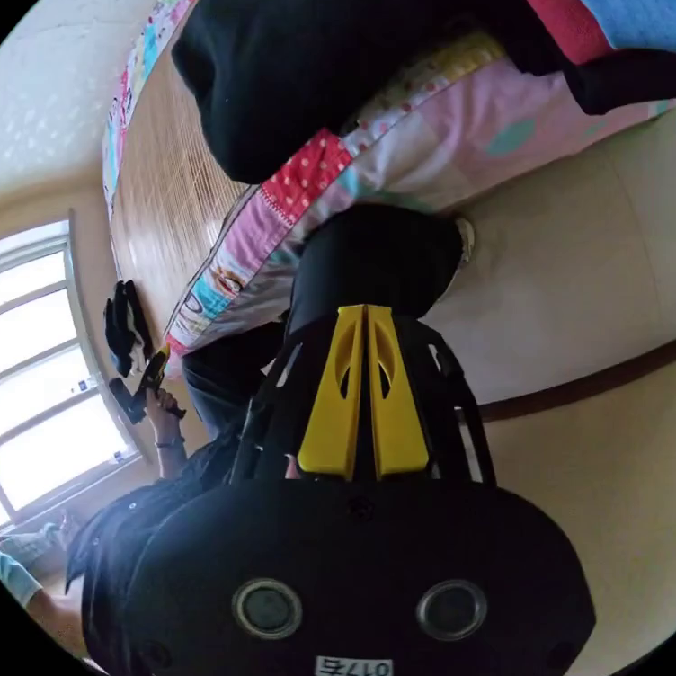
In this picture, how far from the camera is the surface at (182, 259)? Around 497 mm.
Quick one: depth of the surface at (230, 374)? Around 787 mm.
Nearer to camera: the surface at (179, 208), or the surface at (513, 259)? The surface at (179, 208).
